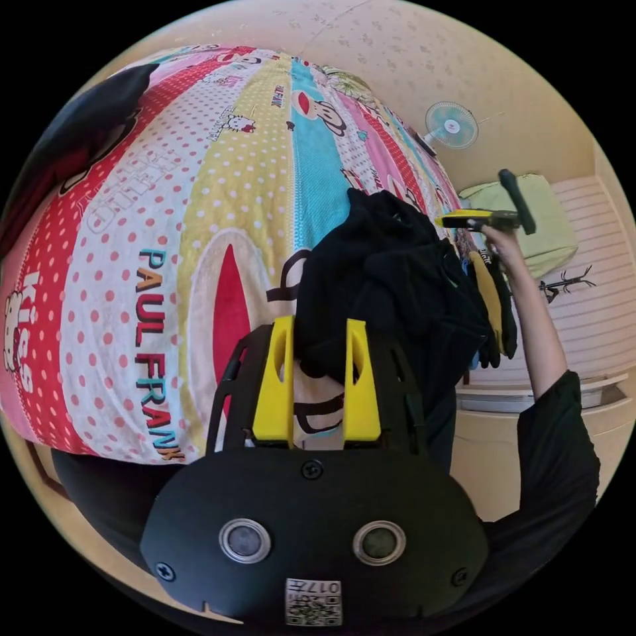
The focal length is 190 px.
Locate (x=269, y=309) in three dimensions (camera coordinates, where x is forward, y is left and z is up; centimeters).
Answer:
(16.7, 4.7, 1.2)

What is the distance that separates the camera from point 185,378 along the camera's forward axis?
120 mm

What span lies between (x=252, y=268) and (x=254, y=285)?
0.017m

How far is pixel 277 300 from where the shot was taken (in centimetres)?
17.3

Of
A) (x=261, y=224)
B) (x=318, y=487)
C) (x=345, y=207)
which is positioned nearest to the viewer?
(x=318, y=487)

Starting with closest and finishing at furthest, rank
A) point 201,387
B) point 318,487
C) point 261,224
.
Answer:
point 318,487, point 201,387, point 261,224

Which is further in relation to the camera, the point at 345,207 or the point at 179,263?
the point at 345,207

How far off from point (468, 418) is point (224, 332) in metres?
2.105

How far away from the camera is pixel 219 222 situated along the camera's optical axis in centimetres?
15.0

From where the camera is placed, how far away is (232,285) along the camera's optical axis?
15.1 cm

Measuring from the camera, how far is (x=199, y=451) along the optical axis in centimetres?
12.3

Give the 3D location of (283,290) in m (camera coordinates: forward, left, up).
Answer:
(0.178, 0.037, 0.031)

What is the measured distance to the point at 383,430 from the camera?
0.204ft

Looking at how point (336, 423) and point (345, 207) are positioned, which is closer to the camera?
point (336, 423)

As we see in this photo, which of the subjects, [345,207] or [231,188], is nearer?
[231,188]

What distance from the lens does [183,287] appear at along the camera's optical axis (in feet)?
0.420

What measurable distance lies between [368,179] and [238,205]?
338mm

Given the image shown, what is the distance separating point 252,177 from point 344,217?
0.144 m

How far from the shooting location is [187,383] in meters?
0.120

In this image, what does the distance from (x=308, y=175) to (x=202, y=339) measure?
26.6 centimetres

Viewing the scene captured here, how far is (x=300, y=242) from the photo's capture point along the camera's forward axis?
0.200 metres

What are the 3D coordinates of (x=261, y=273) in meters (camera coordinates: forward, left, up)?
(0.169, 0.057, 0.047)

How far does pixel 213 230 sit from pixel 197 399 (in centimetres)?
15.0
